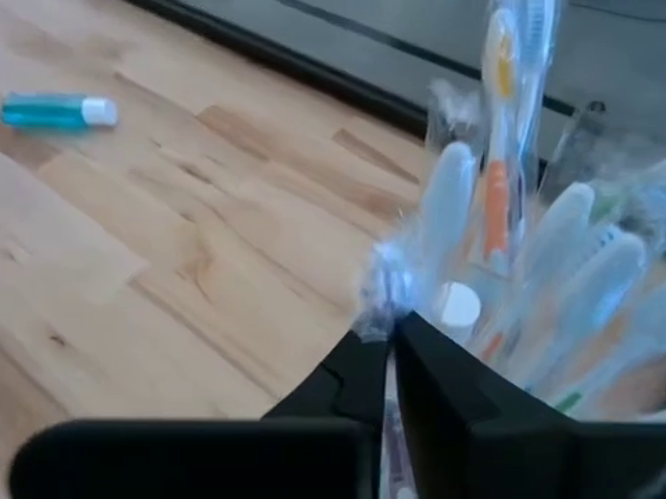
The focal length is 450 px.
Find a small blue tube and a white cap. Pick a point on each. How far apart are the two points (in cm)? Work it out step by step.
Small blue tube: at (58, 111), depth ≈ 38.5 cm
White cap: at (99, 108), depth ≈ 38.6 cm
Difference in the image plane ≈ 3.4 cm
Depth difference = 38.6 − 38.5 = 0.1 cm
Straight-line distance = √(difference in the image plane² + depth difference²) = √(3.4² + 0.1²) = 3.4 cm
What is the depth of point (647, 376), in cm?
27.7
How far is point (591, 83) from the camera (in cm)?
189.9
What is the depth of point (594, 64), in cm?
198.1
